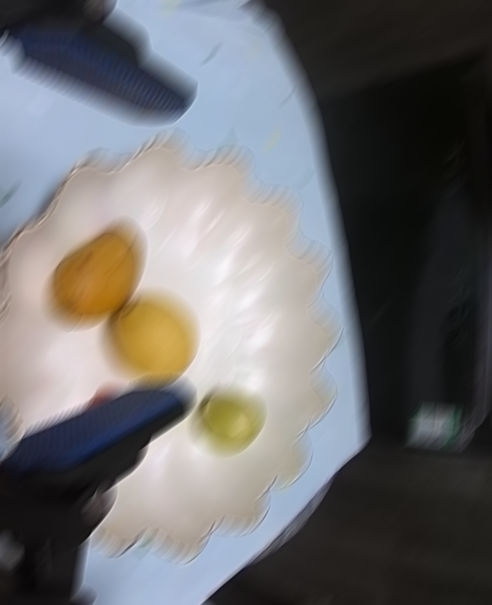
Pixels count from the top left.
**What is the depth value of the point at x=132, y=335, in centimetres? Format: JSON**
{"estimate_cm": 26.5}

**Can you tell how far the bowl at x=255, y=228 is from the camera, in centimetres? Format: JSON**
{"estimate_cm": 34.4}

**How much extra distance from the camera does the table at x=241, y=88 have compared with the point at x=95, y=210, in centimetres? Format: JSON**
{"estimate_cm": 12.0}

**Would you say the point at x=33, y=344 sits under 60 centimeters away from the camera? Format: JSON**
{"estimate": true}

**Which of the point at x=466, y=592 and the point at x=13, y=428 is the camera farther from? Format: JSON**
{"estimate": "point at x=466, y=592"}

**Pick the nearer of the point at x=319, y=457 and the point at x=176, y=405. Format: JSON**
{"estimate": "point at x=176, y=405"}

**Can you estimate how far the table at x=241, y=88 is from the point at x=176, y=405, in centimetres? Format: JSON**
{"estimate_cm": 36.3}

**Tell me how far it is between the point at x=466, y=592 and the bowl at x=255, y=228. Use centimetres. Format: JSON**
{"estimate_cm": 54.9}

